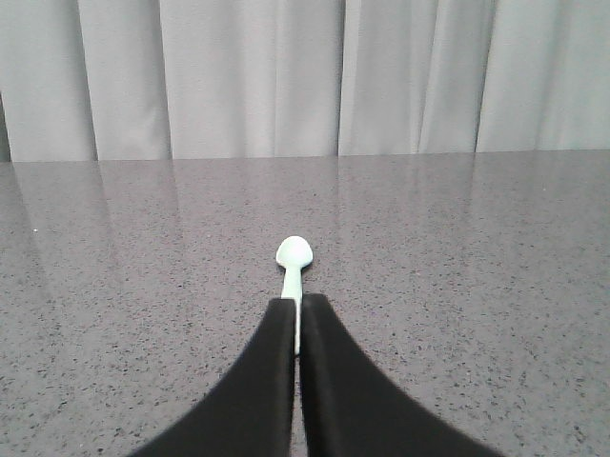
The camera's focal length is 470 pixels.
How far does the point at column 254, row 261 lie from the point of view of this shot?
It's roughly 41.3 cm from the lens.

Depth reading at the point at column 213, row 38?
Close to 70.5 cm.

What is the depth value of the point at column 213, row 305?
Roughly 34.8 cm from the viewpoint.

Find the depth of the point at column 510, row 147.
Estimated at 77.6 cm.

